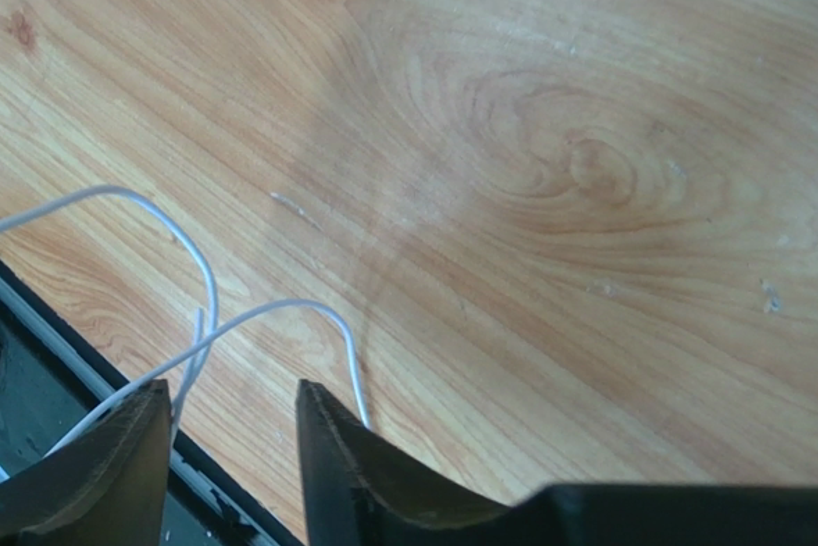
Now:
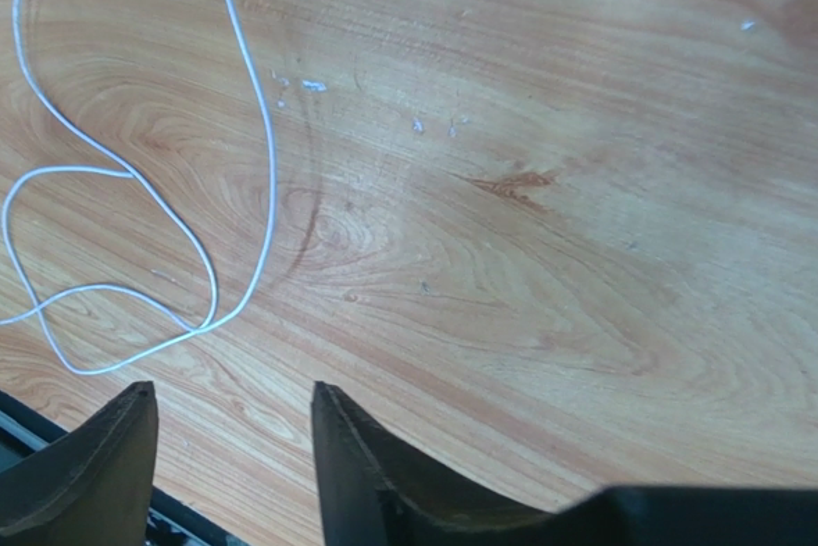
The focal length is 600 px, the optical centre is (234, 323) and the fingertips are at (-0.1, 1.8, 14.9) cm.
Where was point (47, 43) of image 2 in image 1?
out of view
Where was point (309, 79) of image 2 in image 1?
out of view
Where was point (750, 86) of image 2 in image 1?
out of view
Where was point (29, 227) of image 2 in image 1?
[110, 108]
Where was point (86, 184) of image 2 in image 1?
[194, 50]
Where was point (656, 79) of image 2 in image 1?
out of view
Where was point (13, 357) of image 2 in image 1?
[75, 279]
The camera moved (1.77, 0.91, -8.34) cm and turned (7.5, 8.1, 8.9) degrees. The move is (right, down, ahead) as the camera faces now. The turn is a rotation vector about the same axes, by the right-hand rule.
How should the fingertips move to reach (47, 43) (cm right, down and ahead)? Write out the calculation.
Same point in image 1: out of view, so can't triangulate
Depth by eye ~ 24.9 cm
Right of the camera = (x - centre x) * depth / focal length = (47 - 234) * 24.9 / 600 = -7.8 cm
Down from the camera = (y - centre y) * depth / focal length = (43 - 323) * 24.9 / 600 = -11.6 cm
From the fingertips = (right, down, depth) - fingertips = (-7.8, -11.6, 24.9) - (-0.1, 1.8, 14.9) = (-7.7, -13.4, 10.0) cm
Between the fingers? no
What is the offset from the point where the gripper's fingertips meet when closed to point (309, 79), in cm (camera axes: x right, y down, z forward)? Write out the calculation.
Same point in image 1: out of view, so can't triangulate
Depth by eye ~ 20.4 cm
Right of the camera = (x - centre x) * depth / focal length = (309 - 234) * 20.4 / 600 = 2.5 cm
Down from the camera = (y - centre y) * depth / focal length = (79 - 323) * 20.4 / 600 = -8.3 cm
From the fingertips = (right, down, depth) - fingertips = (2.5, -8.3, 20.4) - (-0.1, 1.8, 14.9) = (2.6, -10.1, 5.5) cm
Between the fingers? no
